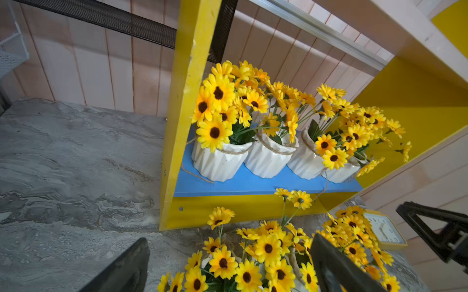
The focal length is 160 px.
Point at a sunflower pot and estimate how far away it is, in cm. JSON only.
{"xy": [217, 165], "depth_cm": 25.2}
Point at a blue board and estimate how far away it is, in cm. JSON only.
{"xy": [246, 184], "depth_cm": 30.1}
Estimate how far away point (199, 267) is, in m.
0.218
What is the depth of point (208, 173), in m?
0.269
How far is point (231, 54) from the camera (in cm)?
46.9
